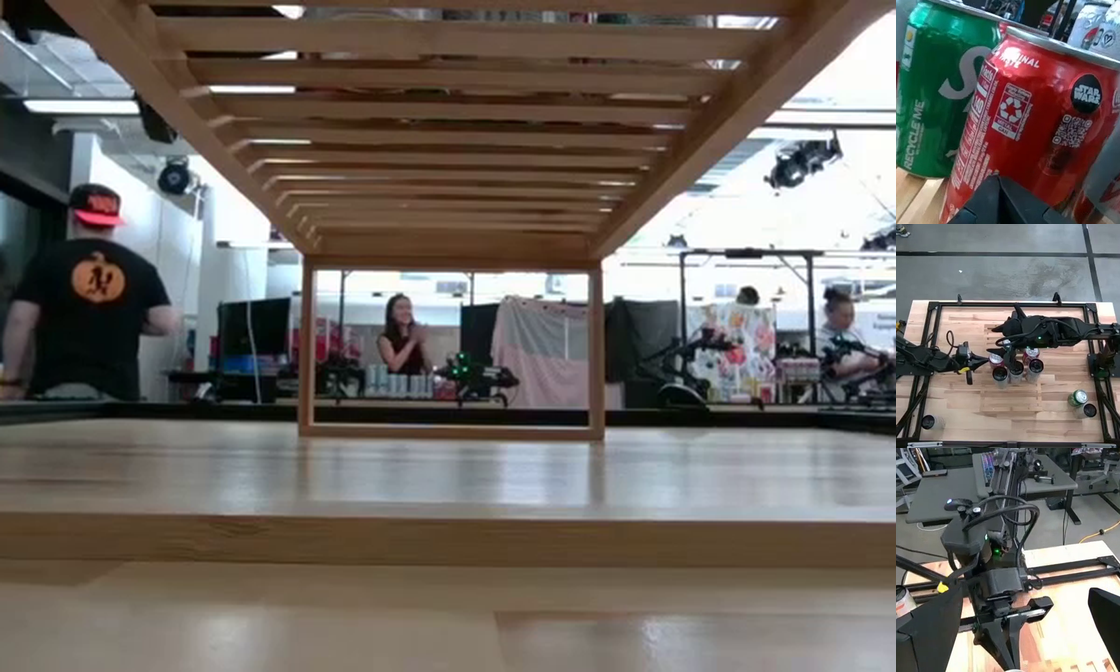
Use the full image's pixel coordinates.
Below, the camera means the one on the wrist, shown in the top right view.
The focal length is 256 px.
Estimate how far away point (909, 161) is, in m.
0.183
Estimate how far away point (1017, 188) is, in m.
0.091
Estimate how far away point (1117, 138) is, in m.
0.129
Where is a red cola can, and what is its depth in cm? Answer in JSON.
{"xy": [1038, 125], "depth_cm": 10.4}
